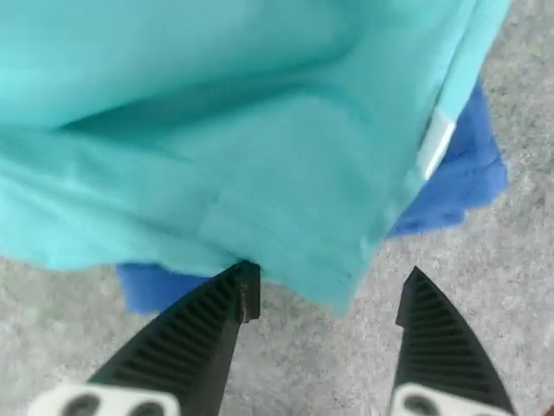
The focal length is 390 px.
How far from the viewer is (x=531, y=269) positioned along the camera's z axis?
20.0 centimetres

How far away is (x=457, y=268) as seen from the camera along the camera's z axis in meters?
0.20

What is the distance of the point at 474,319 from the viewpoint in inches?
8.34

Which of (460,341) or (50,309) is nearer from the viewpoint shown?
(460,341)

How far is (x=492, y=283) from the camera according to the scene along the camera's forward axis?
0.20 meters

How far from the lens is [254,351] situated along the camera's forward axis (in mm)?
224

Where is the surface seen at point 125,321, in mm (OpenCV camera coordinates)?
(-90, 64, 221)

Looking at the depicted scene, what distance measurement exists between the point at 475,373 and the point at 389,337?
0.14m

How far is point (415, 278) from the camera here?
0.12 m

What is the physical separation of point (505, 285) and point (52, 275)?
0.24 metres

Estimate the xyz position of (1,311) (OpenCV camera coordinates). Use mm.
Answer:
(-162, 59, 222)

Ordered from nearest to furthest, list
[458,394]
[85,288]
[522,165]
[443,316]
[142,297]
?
[458,394], [443,316], [142,297], [522,165], [85,288]

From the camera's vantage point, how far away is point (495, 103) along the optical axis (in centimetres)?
17.2

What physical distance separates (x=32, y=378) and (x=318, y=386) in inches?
6.92

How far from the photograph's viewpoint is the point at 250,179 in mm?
139

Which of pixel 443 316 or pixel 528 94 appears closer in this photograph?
pixel 443 316
